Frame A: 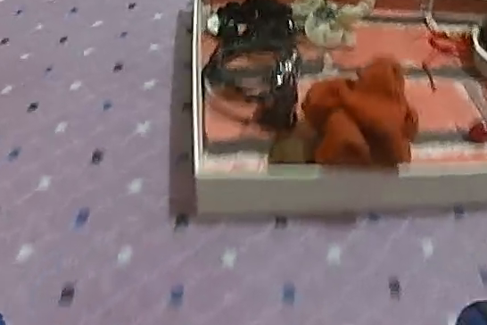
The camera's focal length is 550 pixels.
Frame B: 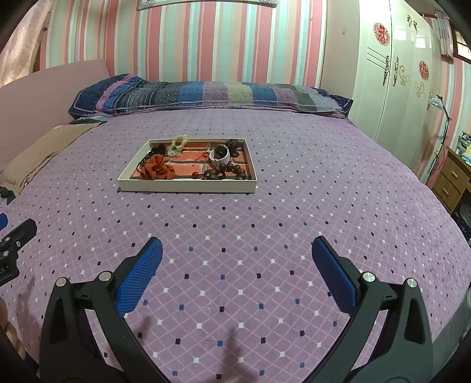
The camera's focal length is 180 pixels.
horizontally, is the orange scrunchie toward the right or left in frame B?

left

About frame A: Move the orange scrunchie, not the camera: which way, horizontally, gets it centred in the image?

left

